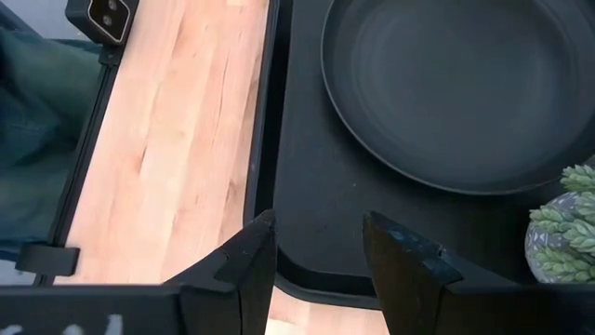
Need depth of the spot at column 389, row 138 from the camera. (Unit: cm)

Roughly 27.0cm from the viewpoint.

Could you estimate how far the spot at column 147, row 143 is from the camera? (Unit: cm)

I'd estimate 29.9cm.

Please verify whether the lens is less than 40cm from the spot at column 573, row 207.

Yes

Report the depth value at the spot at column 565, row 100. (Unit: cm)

Its depth is about 25.9cm.

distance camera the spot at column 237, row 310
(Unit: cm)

It's roughly 5.7cm from the lens.

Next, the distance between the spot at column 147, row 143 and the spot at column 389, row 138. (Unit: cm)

It's about 23.4cm.

